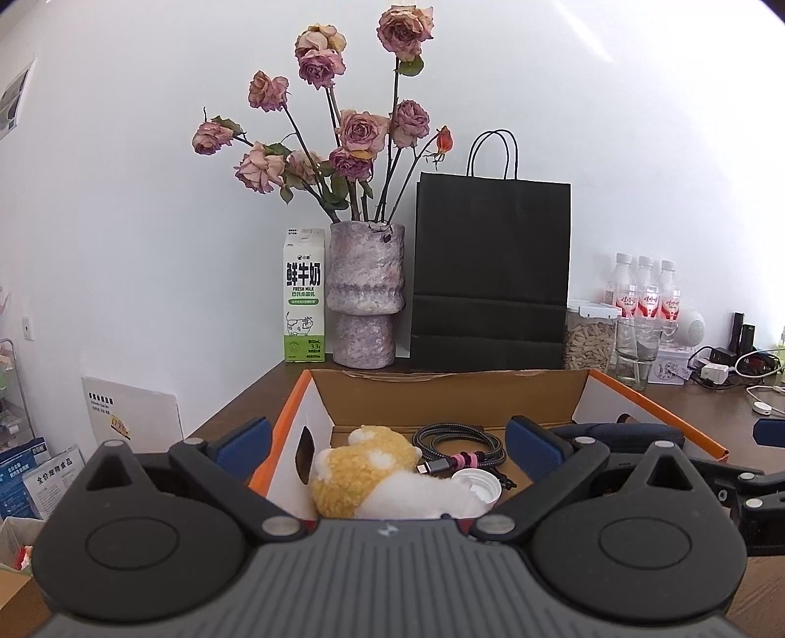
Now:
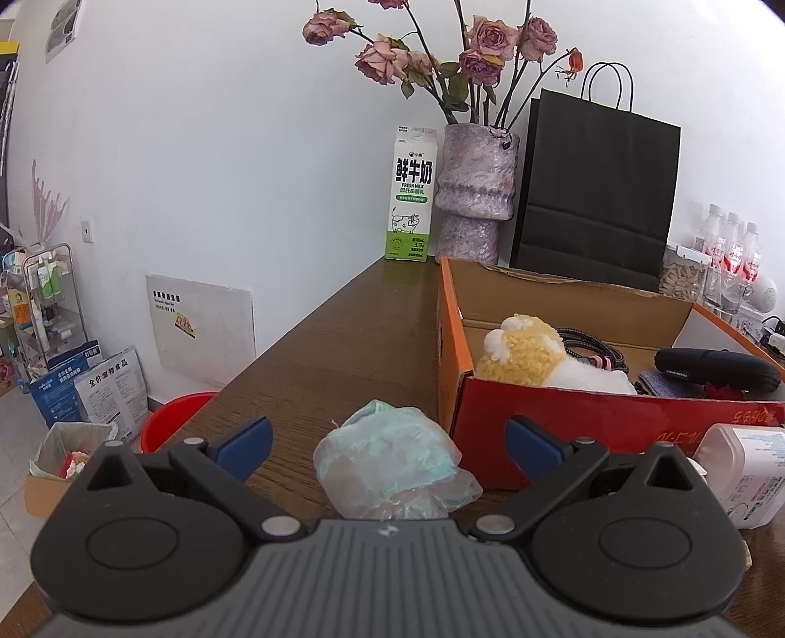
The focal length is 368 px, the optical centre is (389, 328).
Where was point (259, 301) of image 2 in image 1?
[183, 404]
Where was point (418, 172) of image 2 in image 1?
[307, 275]
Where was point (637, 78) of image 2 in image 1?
[524, 141]
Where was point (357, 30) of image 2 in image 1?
[241, 136]
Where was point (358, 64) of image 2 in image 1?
[238, 175]
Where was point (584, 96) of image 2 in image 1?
[468, 171]
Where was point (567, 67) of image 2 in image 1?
[434, 150]
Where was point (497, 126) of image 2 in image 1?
[377, 220]
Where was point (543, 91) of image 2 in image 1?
[423, 175]
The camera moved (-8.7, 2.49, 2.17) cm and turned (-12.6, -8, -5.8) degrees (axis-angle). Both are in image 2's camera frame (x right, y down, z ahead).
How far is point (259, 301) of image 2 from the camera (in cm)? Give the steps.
In image 1: (183, 404)
Lens distortion: too large to triangulate
Depth ≈ 87.3 cm
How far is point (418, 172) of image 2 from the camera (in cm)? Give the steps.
In image 1: (307, 275)
Lens distortion: too large to triangulate
Depth ≈ 57.1 cm
